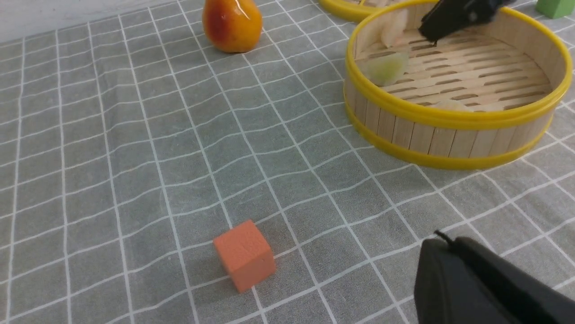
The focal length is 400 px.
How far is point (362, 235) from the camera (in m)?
0.356
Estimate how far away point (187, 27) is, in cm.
64.2
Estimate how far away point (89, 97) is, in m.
0.533
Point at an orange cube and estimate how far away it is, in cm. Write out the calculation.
Location: (242, 246)
Opposite edges: (230, 229), (261, 281)
Size in the image = sqrt((261 - 230)^2 + (281 - 229)^2) = 61 px
Physical size: about 4.8 cm
Depth = focal length * physical size / size in the image = 400 * 4.8 / 61 = 31.5 cm
